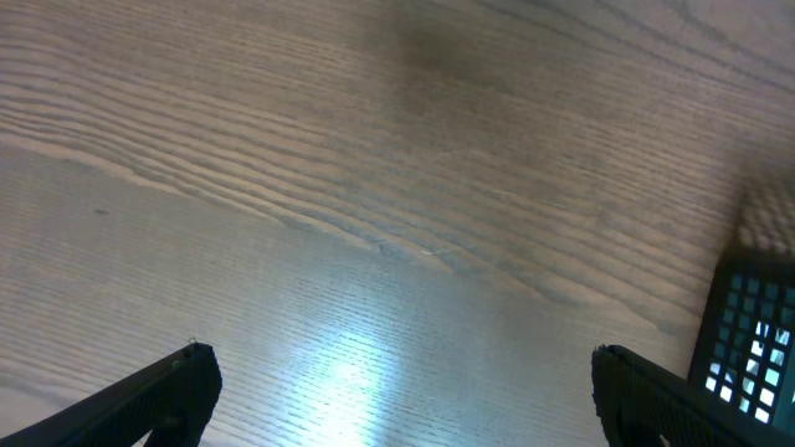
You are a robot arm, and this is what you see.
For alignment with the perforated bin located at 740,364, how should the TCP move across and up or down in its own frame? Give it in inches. It's 9.3 in to the right and 5.3 in down in the gripper's frame.
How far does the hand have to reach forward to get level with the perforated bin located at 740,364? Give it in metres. Something like 0.134 m.
